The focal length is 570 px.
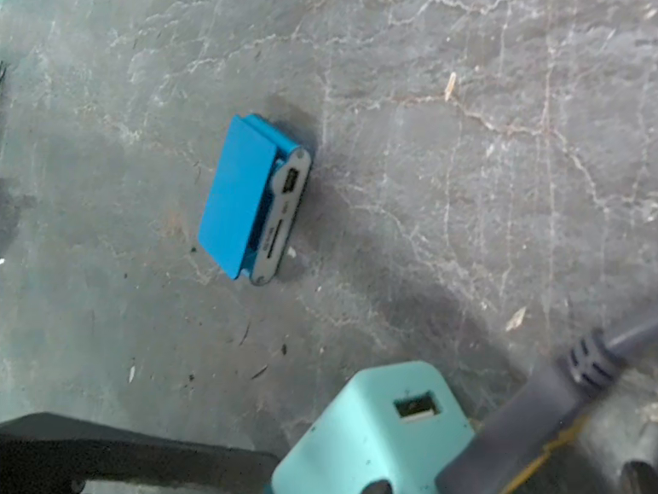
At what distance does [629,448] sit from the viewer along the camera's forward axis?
98mm

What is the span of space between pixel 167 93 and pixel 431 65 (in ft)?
0.467

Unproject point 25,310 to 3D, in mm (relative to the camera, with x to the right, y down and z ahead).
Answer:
(-150, 29, 364)

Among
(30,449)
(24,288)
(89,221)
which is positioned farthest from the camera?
(24,288)

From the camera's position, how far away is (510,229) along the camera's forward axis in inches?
4.76

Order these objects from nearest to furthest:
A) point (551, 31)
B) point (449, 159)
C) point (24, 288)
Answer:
point (551, 31) → point (449, 159) → point (24, 288)

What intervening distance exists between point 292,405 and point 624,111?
0.121 m

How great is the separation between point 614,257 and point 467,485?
0.047 m

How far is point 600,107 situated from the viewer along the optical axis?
10.4cm

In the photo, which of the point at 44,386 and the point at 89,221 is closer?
the point at 89,221

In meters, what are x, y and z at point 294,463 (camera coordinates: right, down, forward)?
(-0.005, 0.039, 0.123)

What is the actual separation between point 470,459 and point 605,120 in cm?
6.5

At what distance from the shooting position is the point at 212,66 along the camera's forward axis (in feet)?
0.744

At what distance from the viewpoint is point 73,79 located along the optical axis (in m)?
0.336

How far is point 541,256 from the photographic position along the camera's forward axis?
0.114 metres

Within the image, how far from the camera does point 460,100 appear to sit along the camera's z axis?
134 millimetres

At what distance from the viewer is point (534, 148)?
0.382ft

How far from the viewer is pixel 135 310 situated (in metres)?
0.262

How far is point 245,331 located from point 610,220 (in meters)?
0.128

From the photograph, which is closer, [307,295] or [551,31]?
[551,31]

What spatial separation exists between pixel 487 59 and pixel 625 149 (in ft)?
0.137

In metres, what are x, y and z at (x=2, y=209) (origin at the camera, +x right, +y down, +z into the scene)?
(-0.184, -0.024, 0.413)

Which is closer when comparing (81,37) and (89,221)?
(89,221)
